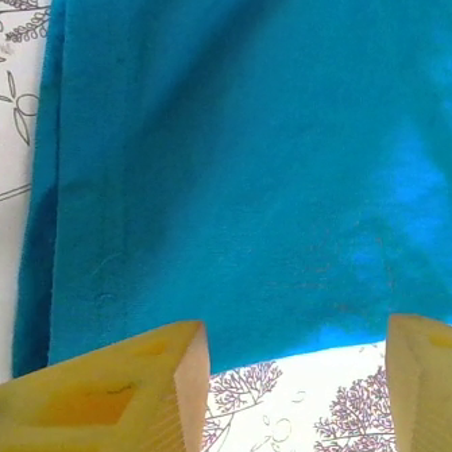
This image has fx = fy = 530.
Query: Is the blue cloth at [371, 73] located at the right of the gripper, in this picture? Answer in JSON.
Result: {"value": true}
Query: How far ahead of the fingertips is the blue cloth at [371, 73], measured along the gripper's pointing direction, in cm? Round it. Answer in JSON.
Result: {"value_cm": 15}
